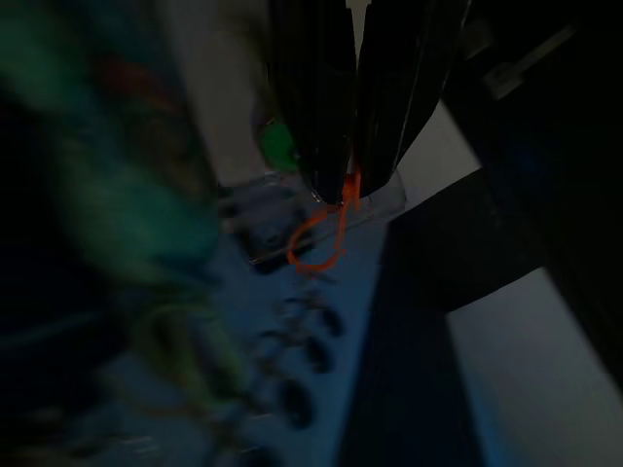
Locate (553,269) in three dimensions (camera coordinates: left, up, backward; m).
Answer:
(-0.540, -0.065, -0.865)

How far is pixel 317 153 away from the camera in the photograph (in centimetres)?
8.5

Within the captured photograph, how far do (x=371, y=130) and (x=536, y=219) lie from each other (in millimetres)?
902

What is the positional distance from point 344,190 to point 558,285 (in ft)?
3.140

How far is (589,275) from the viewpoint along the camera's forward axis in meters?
0.849

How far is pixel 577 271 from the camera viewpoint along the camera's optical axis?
0.853 meters

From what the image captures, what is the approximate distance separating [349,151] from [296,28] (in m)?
0.031

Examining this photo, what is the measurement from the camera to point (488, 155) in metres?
0.837

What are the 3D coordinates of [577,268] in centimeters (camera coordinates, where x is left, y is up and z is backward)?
(-58.6, -6.1, -85.1)

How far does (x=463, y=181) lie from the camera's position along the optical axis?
0.860 metres

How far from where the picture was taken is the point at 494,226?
87.1cm

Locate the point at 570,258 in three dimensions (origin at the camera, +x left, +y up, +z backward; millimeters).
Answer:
(-570, -40, -850)

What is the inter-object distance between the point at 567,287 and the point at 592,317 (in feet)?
0.297

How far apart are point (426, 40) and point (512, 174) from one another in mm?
880

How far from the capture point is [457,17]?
0.067 metres

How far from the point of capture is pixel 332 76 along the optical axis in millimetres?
70

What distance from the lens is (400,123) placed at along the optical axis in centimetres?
8.2
